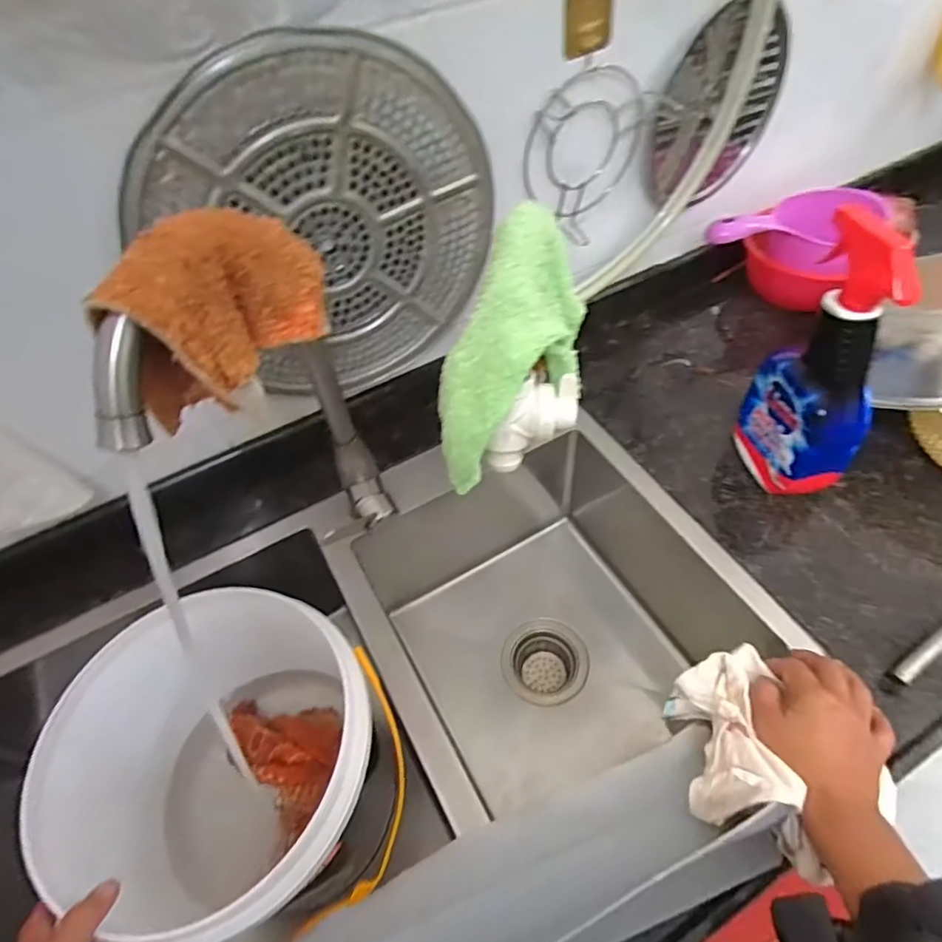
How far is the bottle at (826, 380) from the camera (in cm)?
53.7
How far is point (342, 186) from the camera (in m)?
0.538
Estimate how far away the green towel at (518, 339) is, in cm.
45.9
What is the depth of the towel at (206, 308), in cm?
36.9
